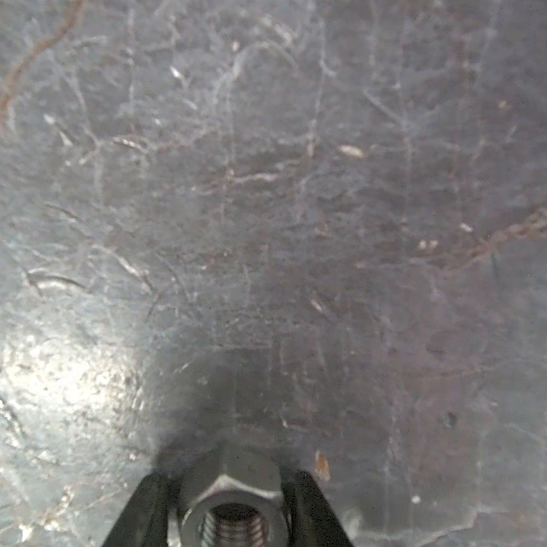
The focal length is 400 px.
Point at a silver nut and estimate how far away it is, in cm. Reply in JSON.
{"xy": [229, 502], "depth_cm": 8.6}
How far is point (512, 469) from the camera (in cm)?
9.4
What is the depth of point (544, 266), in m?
0.083
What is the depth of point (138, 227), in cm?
8.4
